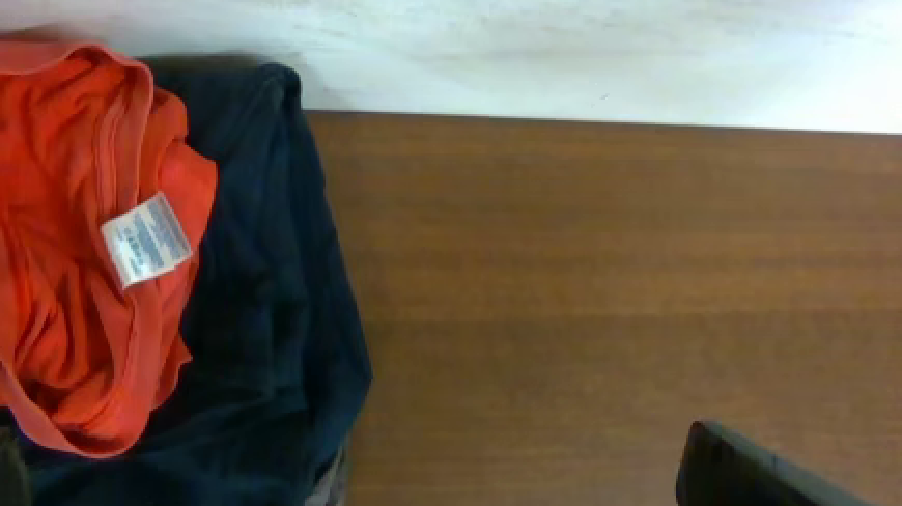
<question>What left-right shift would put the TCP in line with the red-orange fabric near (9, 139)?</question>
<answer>left: 16.6 centimetres</answer>
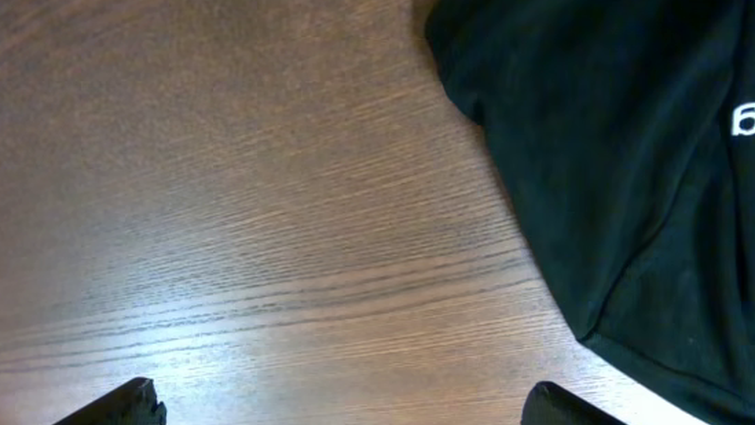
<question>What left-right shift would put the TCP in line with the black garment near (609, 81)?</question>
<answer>right: 9.3 centimetres</answer>
